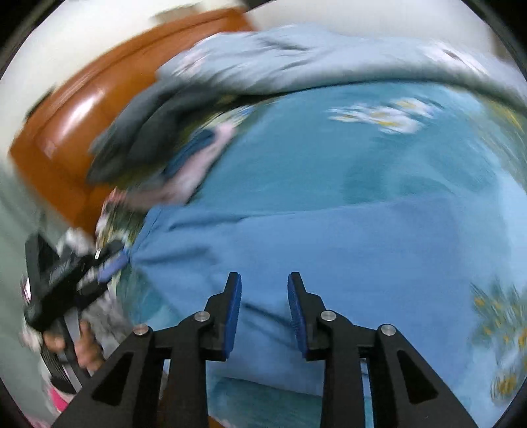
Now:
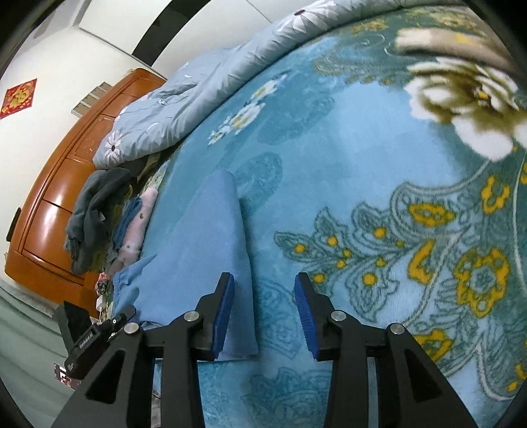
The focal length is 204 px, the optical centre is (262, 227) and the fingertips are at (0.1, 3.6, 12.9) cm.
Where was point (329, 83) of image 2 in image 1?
[489, 154]
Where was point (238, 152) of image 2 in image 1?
[397, 157]
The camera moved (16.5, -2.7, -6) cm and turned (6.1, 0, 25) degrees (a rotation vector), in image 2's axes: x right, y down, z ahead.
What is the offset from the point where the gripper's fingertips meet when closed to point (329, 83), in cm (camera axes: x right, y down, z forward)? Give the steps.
In image 1: (489, 154)
Lens distortion: too large to triangulate
Estimated depth ~ 20.5 cm
Right of the camera ~ 8.8 cm
Down from the camera ~ -18.8 cm
From the fingertips = (right, down, depth) - fingertips = (8.8, -18.8, 20.5) - (0.1, 3.6, 12.9) = (8.7, -22.4, 7.6) cm
Would the fingertips close on that exact spot? no
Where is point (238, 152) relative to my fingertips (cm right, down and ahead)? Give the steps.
In image 1: (397, 157)
Lens distortion: too large to triangulate
Estimated depth ~ 28.3 cm
Right of the camera ~ -3.6 cm
Down from the camera ~ -10.9 cm
From the fingertips = (right, down, depth) - fingertips = (-3.6, -10.9, 28.3) - (0.1, 3.6, 12.9) = (-3.7, -14.5, 15.4) cm
Would the fingertips close on that exact spot? no
